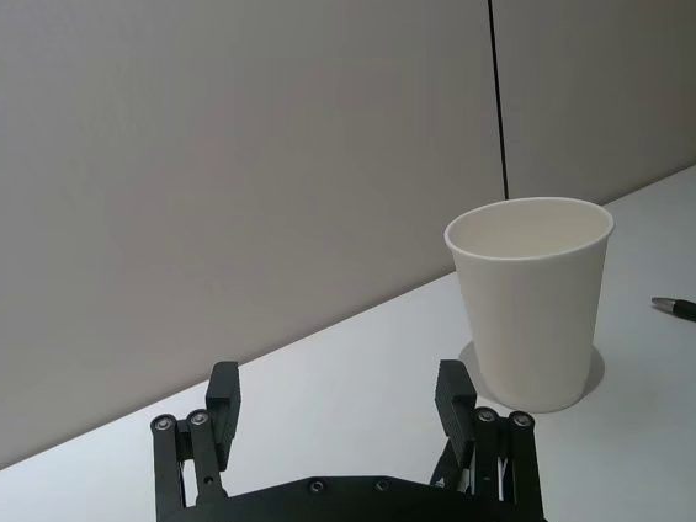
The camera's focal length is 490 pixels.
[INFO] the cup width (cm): 7.2
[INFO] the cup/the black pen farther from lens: black pen
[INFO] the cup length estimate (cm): 12.9
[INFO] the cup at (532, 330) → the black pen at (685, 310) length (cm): 16.1
